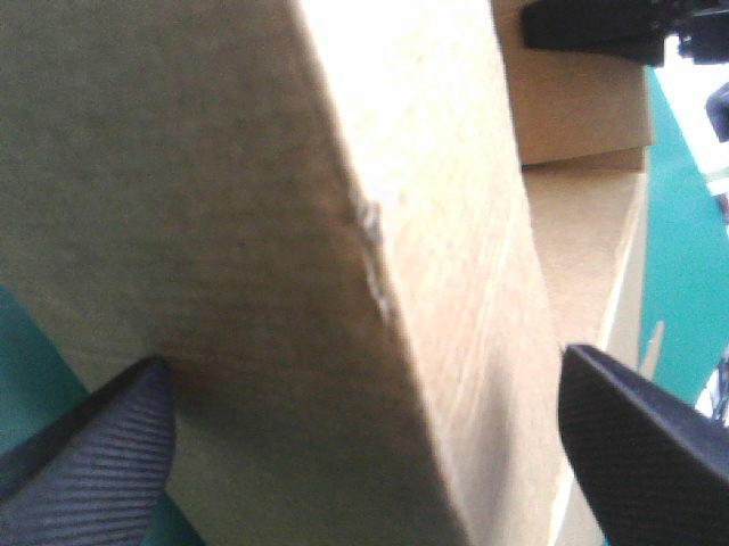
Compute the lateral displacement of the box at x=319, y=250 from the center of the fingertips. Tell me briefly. Estimate: 8 mm left.
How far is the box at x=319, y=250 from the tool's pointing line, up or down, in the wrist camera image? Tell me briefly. Go 43 mm up.
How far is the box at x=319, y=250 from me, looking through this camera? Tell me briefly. Close to 80 mm.
